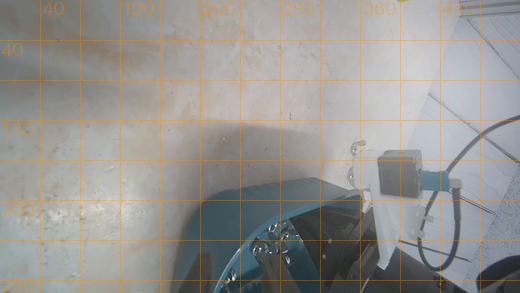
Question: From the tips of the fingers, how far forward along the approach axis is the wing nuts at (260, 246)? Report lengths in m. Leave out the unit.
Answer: 0.114

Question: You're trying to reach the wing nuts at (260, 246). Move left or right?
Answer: right

